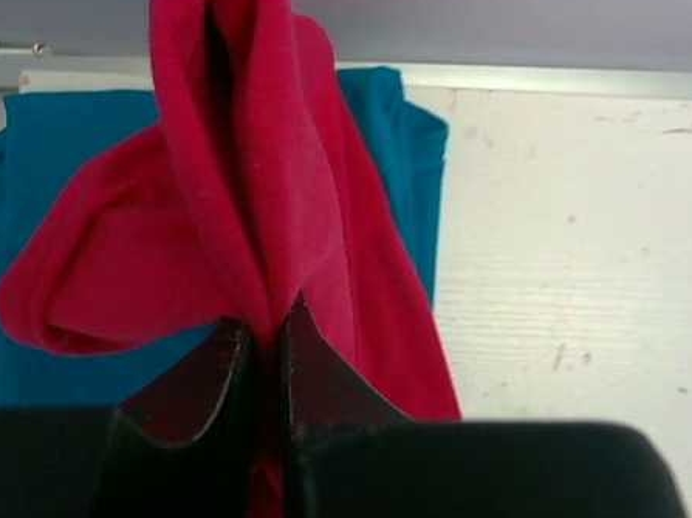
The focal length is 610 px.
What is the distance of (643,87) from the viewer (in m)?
0.357

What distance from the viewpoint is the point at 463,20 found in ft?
0.976

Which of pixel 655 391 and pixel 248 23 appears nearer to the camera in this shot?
pixel 248 23

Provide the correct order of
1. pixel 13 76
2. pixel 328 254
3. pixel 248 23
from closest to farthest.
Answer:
pixel 248 23 → pixel 328 254 → pixel 13 76

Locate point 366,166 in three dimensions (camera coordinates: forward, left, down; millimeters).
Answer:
(287, -9, -44)

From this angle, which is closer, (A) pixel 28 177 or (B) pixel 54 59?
(A) pixel 28 177

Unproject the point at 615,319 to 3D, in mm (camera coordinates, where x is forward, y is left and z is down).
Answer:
(343, -147, 33)

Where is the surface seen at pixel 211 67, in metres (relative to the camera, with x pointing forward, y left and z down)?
(0.126, 0.029, -0.041)

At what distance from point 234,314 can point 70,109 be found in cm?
23.1

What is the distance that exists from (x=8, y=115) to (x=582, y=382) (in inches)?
13.17

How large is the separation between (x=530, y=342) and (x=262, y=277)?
0.245 m

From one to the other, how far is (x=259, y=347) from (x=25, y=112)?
25.6 centimetres

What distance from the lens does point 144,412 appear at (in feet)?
0.252

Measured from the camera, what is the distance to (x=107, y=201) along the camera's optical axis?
0.501ft

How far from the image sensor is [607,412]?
1.106 feet

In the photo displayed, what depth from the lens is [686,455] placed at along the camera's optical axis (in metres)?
0.340

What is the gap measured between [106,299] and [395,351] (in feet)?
0.532

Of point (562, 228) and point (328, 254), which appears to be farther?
point (562, 228)

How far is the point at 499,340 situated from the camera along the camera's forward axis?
1.097 feet

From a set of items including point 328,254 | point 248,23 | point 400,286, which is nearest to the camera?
point 248,23

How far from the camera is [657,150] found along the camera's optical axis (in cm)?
35.5

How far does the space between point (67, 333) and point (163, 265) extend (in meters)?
0.035

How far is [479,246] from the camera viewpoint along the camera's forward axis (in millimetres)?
338
